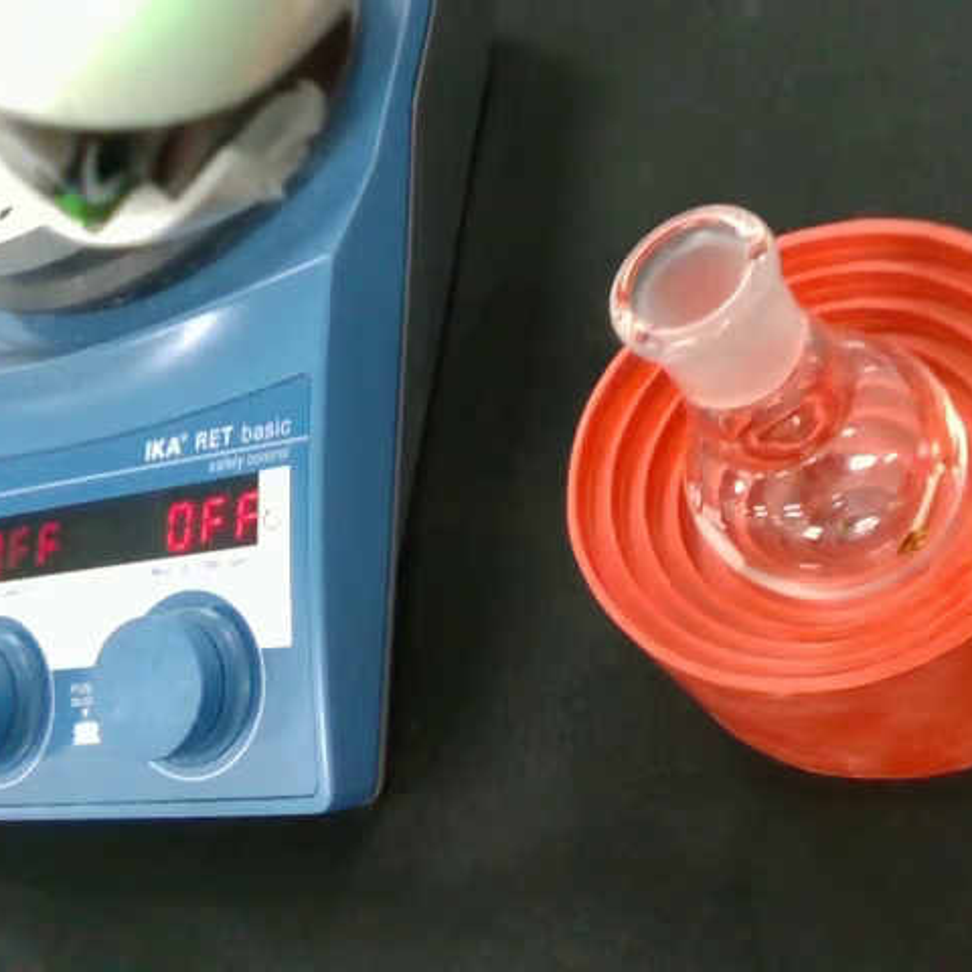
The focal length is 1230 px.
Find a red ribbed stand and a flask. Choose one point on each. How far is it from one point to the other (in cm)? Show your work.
Red ribbed stand: pixel (920, 679), depth ~ 19.1 cm
Flask: pixel (827, 444), depth ~ 20.5 cm
Difference across the image ~ 3.8 cm
Depth difference = 20.5 - 19.1 = 1.4 cm
Total distance = sqrt(difference across the image**2 + depth difference**2) = sqrt(3.8**2 + 1.4**2) = 4.0 cm
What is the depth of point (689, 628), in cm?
21.5
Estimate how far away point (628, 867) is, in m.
0.24
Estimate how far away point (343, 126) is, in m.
0.31
